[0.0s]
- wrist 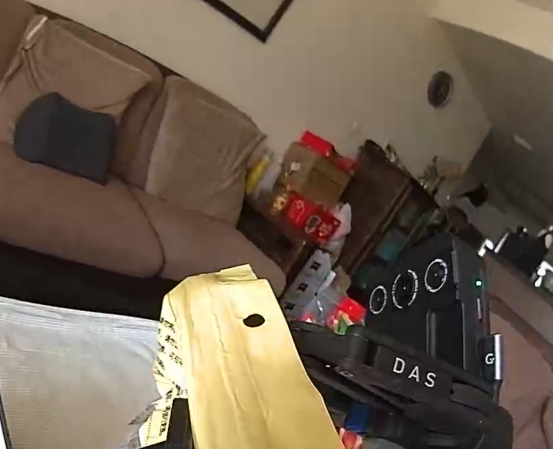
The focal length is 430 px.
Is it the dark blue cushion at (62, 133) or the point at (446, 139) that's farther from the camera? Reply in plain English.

Between the dark blue cushion at (62, 133) and the point at (446, 139), the more distant from the lens is the point at (446, 139).

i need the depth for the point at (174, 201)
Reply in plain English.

The distance between the lens and the point at (174, 201) is 1.8 m.

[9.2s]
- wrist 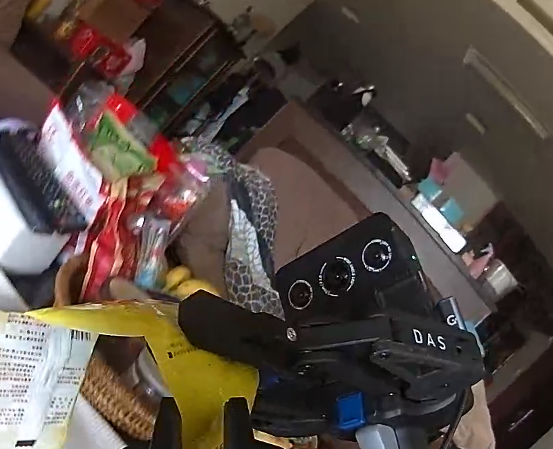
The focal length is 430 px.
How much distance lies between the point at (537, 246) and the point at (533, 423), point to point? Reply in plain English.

The direct distance between the point at (537, 246) and the point at (533, 423) works out to 1.8 m.

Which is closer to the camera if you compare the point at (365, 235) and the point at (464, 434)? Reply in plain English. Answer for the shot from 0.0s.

Between the point at (365, 235) and the point at (464, 434), the one closer to the camera is the point at (464, 434).

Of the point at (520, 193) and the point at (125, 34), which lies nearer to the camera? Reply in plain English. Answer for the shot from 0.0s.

Depth-wise, of the point at (520, 193) and the point at (125, 34), the nearer is the point at (125, 34).

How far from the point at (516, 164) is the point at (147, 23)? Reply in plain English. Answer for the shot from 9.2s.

The segment joining the point at (147, 23) and the point at (516, 164) has a length of 3.1 m.

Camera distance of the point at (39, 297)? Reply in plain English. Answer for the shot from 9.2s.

The point at (39, 297) has a depth from the camera of 0.5 m.

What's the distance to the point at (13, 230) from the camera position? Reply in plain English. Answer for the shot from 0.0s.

The camera is separated from the point at (13, 230) by 1.0 m.

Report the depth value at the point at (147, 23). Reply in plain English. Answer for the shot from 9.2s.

The point at (147, 23) appears at a camera distance of 2.3 m.

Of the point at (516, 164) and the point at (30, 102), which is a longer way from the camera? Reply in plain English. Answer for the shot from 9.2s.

Comparing how far the point at (516, 164) and the point at (30, 102) are from the camera, the farther is the point at (516, 164).

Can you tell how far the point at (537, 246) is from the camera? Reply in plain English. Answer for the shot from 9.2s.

Looking through the camera, the point at (537, 246) is about 3.9 m away.

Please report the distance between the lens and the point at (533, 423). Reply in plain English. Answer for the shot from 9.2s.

The point at (533, 423) appears at a camera distance of 2.9 m.

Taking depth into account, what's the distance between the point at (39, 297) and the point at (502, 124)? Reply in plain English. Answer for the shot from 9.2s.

Straight-line distance, the point at (39, 297) to the point at (502, 124): 3.4 m.

